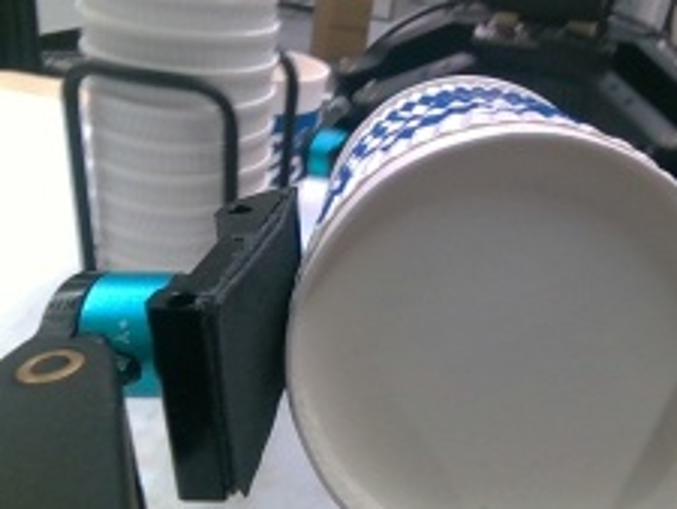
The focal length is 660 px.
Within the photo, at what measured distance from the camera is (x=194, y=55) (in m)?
0.257

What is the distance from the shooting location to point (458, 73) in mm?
220

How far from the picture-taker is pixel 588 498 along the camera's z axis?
82mm

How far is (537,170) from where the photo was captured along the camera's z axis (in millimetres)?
72

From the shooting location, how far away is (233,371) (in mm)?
78

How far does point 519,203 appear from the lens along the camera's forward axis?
0.074 metres

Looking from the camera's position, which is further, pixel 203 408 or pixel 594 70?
pixel 594 70

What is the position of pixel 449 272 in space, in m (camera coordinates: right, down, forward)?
(0.014, 0.002, 0.078)

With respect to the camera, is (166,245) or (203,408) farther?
(166,245)

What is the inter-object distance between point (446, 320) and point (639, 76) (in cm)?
16.8

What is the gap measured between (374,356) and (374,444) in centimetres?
1.2

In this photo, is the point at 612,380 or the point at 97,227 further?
the point at 97,227

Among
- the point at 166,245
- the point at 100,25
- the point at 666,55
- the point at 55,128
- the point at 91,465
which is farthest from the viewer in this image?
the point at 55,128

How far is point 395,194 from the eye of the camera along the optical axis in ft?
0.247

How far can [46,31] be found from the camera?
2.351 meters

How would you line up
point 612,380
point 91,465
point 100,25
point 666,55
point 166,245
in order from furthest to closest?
1. point 166,245
2. point 100,25
3. point 666,55
4. point 612,380
5. point 91,465

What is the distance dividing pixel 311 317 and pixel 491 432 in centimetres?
2.7

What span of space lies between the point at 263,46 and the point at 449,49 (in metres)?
0.083

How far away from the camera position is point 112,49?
0.854ft

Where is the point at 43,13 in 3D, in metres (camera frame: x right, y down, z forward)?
(-0.964, -0.802, 2.302)

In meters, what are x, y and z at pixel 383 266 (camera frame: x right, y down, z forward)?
(0.006, 0.001, 0.079)

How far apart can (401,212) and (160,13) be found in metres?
0.206

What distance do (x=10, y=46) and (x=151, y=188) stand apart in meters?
1.272
